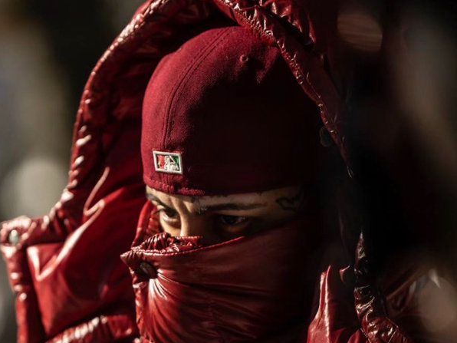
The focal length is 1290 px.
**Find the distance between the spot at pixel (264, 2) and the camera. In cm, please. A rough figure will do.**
141 cm.

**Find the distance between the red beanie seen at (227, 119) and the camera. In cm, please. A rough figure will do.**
142 cm.

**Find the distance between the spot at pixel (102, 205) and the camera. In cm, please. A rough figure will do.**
173 cm.

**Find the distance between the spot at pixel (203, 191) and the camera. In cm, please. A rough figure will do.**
145 cm.

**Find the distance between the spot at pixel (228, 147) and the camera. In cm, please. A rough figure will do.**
143 cm.

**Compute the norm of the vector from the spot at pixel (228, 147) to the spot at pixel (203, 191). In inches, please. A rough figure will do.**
2 in.

